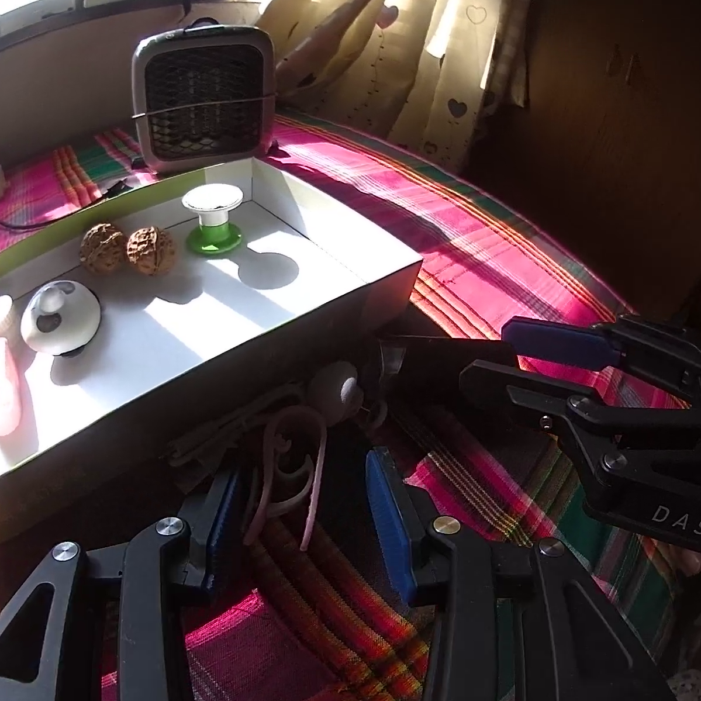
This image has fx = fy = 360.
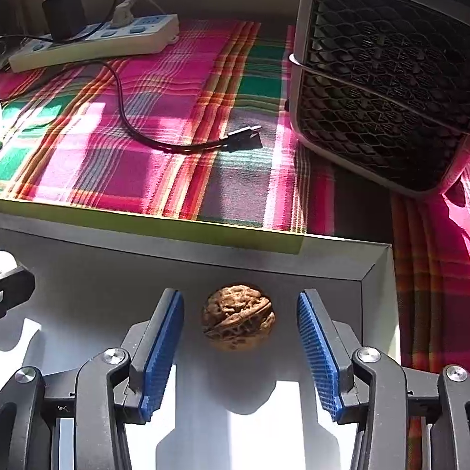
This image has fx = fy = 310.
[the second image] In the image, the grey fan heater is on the right.
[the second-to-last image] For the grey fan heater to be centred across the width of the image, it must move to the right.
